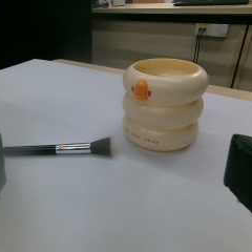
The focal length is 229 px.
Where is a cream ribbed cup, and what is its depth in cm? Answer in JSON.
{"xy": [165, 103], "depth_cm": 25.2}
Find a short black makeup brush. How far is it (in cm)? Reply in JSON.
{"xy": [59, 148], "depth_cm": 29.6}
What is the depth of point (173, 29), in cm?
145.2
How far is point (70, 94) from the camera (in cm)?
47.6
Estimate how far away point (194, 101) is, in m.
0.26
